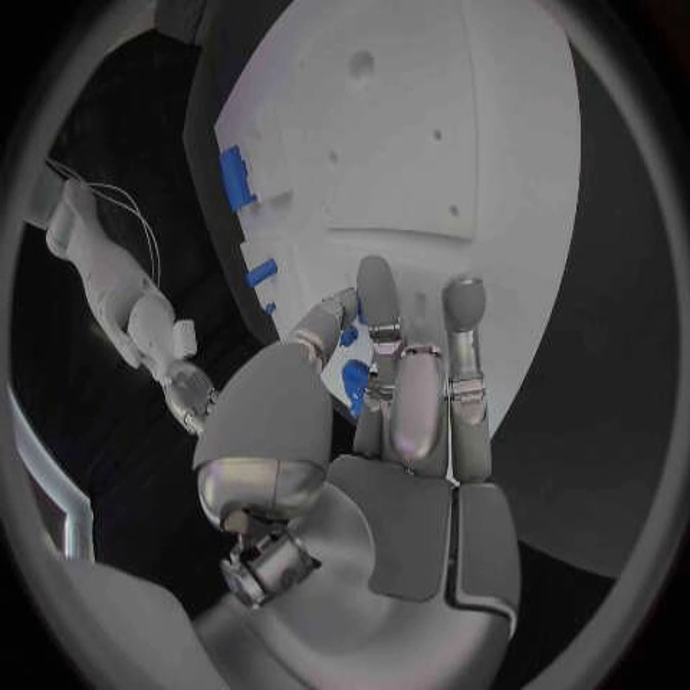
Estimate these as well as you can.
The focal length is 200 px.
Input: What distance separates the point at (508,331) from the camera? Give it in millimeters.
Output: Roughly 94mm.
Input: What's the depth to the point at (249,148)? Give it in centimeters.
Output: Roughly 14.9cm.
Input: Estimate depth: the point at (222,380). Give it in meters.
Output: Roughly 1.084m.
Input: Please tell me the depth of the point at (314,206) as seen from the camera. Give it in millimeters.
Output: Roughly 150mm.
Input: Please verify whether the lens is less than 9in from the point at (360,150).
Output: Yes.
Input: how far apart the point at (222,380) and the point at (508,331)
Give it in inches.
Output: Roughly 53.4in.
